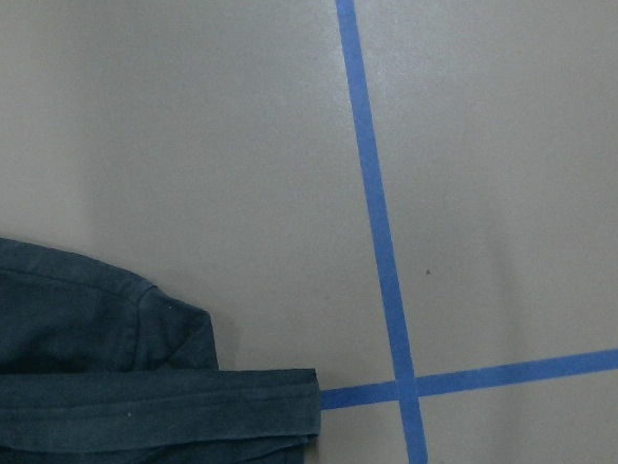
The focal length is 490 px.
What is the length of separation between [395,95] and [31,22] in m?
0.217

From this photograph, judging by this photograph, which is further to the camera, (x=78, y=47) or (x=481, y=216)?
(x=78, y=47)

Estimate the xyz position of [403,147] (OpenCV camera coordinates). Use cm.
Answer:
(5.1, -4.6, 26.5)

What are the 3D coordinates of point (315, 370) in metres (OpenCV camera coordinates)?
(0.003, 0.070, 0.248)

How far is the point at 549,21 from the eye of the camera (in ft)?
0.880

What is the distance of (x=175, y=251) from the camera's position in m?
0.266

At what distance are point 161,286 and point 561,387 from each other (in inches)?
8.42

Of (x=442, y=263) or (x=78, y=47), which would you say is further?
(x=78, y=47)

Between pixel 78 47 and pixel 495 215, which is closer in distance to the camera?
pixel 495 215

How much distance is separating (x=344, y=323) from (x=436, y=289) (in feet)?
0.168

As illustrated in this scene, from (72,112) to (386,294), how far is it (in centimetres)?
20.4

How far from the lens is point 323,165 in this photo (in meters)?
0.267

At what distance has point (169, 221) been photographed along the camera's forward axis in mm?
268

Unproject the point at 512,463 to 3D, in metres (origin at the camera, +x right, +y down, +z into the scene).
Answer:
(0.102, 0.116, 0.244)

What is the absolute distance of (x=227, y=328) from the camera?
10.26 inches

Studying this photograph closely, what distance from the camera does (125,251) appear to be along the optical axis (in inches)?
10.55

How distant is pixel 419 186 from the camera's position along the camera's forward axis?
26.2 centimetres

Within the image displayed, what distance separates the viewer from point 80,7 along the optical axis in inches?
11.18

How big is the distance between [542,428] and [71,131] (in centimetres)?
29.8

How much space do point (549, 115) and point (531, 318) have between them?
10.8 cm

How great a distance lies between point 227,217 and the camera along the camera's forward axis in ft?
0.875
